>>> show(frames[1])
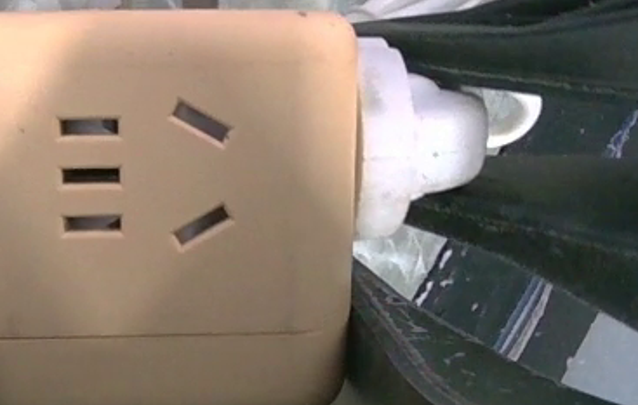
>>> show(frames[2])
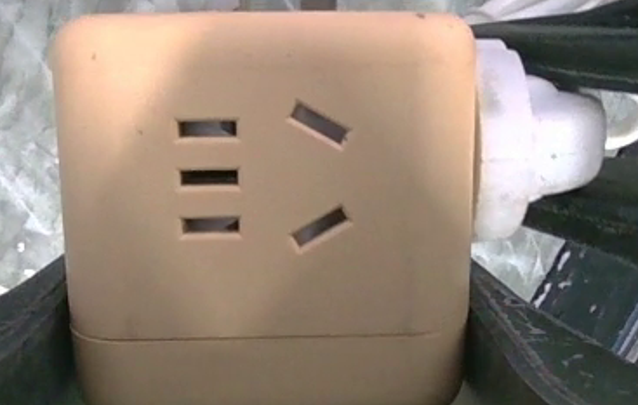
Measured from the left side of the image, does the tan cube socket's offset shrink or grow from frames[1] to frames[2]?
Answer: grow
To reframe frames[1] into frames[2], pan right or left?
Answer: left
